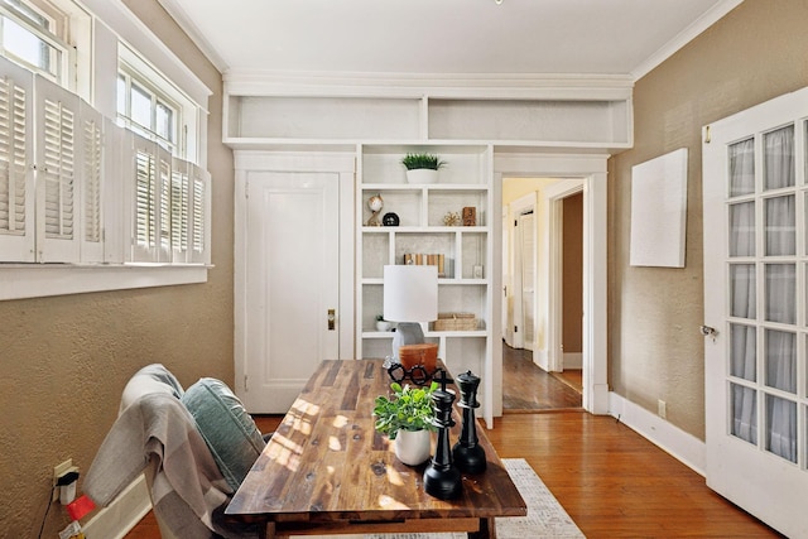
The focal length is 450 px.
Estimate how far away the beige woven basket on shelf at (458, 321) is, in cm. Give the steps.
Opposite edges: (433, 323), (479, 323)
Real size ≈ 36.5 cm
Apparent size = 479 − 433 = 46 px
Distance = focal length × real size / apparent size = 450 × 36.5 / 46 = 357.1 cm
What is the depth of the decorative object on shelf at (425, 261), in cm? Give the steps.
Opposite edges: (404, 263), (445, 264)
Real size ≈ 33.5 cm
Apparent size = √((445 − 404)² + (264 − 263)²) = 41 px
Distance = focal length × real size / apparent size = 450 × 33.5 / 41 = 367.7 cm
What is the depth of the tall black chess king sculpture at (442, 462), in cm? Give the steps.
Opposite edges: (443, 371), (442, 500)
Real size ≈ 34.1 cm
Apparent size = √((443 − 442)² + (500 − 371)²) = 129 px
Distance = focal length × real size / apparent size = 450 × 34.1 / 129 = 119.0 cm
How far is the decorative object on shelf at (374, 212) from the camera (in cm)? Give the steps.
Opposite edges: (376, 194), (374, 226)
Real size ≈ 26.0 cm
Apparent size = √((376 − 374)² + (226 − 194)²) = 32 px
Distance = focal length × real size / apparent size = 450 × 26.0 / 32 = 365.6 cm
